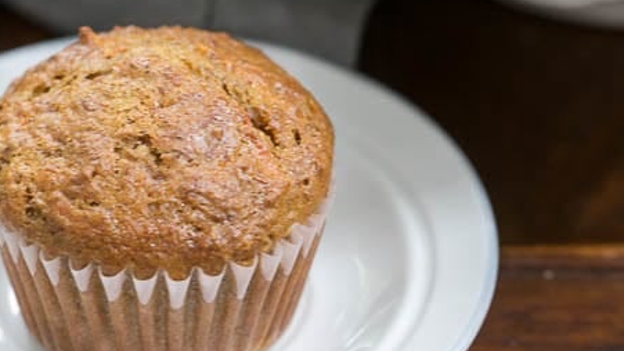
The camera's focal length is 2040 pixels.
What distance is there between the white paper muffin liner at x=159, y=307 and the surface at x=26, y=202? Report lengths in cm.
3.4 cm
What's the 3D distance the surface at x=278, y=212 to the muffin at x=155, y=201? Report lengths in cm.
2.5 cm
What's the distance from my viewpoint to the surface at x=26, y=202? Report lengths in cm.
40.6 cm
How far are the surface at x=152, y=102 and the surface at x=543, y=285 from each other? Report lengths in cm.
10.2 cm
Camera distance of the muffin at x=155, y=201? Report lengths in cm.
40.2 cm
